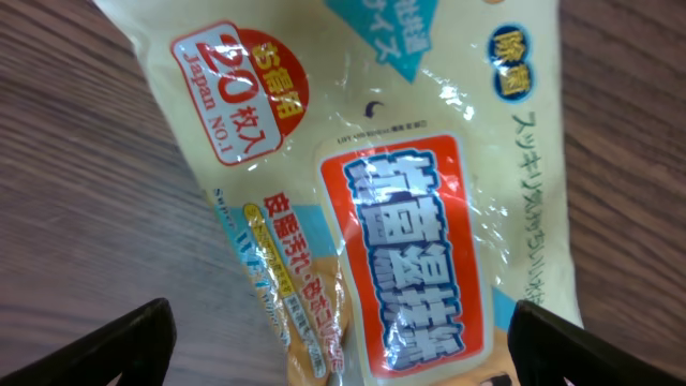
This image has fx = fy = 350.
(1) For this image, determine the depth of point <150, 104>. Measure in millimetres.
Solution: approx. 124 millimetres
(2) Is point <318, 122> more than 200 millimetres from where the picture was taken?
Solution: nope
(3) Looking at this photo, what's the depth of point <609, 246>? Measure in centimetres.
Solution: approx. 15.6 centimetres
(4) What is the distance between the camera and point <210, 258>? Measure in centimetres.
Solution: approx. 15.1 centimetres
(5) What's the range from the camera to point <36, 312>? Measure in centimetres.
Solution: approx. 15.9 centimetres
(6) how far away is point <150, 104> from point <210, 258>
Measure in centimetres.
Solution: approx. 6.7 centimetres
